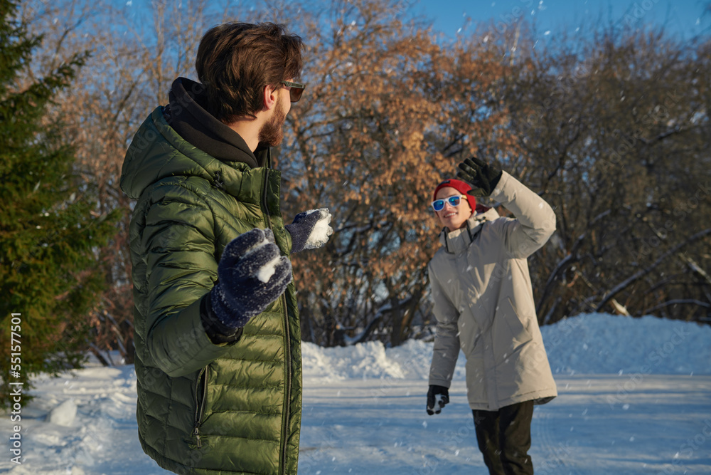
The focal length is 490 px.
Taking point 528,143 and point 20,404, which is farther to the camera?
point 528,143

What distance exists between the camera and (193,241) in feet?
3.85

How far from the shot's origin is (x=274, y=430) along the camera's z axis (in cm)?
136

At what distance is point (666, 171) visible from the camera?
53.1 feet

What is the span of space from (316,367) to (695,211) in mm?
12751

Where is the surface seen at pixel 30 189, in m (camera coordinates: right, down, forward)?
(-3.92, -0.57, 5.95)

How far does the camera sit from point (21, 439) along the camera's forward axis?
4656 millimetres

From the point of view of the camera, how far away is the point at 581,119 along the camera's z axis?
1630cm

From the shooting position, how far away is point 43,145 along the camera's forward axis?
6.46 metres

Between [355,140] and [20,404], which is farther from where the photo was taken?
[355,140]

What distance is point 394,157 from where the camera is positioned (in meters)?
13.2

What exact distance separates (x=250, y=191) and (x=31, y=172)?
19.2 feet

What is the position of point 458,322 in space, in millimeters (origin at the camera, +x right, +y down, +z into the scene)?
(729, 601, 3508)

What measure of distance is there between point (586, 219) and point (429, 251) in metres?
6.50

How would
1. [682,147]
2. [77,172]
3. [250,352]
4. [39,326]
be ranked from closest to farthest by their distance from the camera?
[250,352]
[39,326]
[77,172]
[682,147]

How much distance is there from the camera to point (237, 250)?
3.16 ft

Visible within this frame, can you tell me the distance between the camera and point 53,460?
13.9ft

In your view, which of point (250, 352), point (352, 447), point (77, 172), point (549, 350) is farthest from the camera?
point (77, 172)

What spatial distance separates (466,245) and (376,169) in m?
10.4

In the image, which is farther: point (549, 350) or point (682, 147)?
point (682, 147)

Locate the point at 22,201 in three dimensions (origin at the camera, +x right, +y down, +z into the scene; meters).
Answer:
(-3.97, -0.42, 5.89)

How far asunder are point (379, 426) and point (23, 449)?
361 cm

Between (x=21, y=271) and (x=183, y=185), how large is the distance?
18.8 ft
